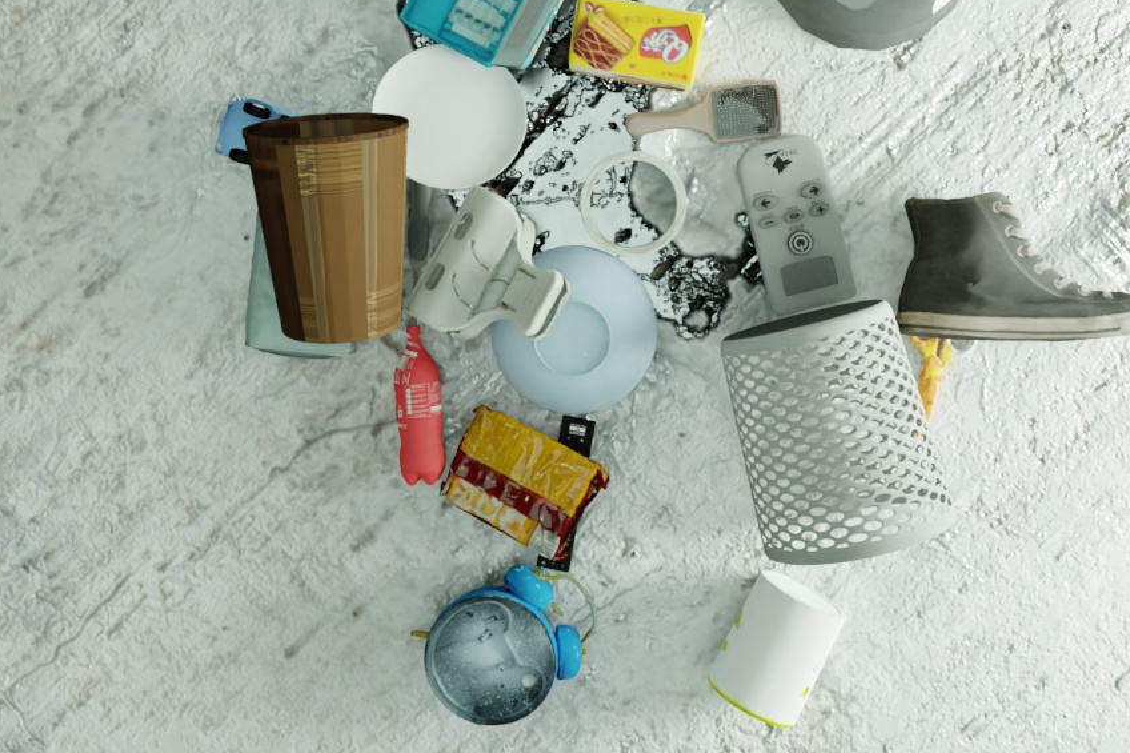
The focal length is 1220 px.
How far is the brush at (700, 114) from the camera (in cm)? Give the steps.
Opposite edges: (625, 126), (781, 106)
Actual size parallel to the image plane ≈ 13.6 cm
Apparent size = √((781 − 625)² + (126 − 106)²) = 157 px
Depth = focal length × actual size ÷ apparent size = 1220 × 13.6 ÷ 157 = 105.7 cm
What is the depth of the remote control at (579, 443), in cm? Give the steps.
Opposite edges: (579, 416), (554, 570)
Actual size parallel to the image plane ≈ 14.0 cm
Apparent size = √((579 − 554)² + (570 − 416)²) = 156 px
Depth = focal length × actual size ÷ apparent size = 1220 × 14.0 ÷ 156 = 109.5 cm
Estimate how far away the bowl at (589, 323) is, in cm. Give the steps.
Opposite edges: (577, 246), (578, 416)
Actual size parallel to the image plane ≈ 14.7 cm
Apparent size = √((578 − 577)² + (416 − 246)²) = 170 px
Depth = focal length × actual size ÷ apparent size = 1220 × 14.7 ÷ 170 = 105.5 cm
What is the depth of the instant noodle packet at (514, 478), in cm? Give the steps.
Opposite edges: (454, 457), (582, 516)
Actual size parallel to the image plane ≈ 12.4 cm
Apparent size = √((582 − 454)² + (516 − 457)²) = 141 px
Depth = focal length × actual size ÷ apparent size = 1220 × 12.4 ÷ 141 = 107.3 cm
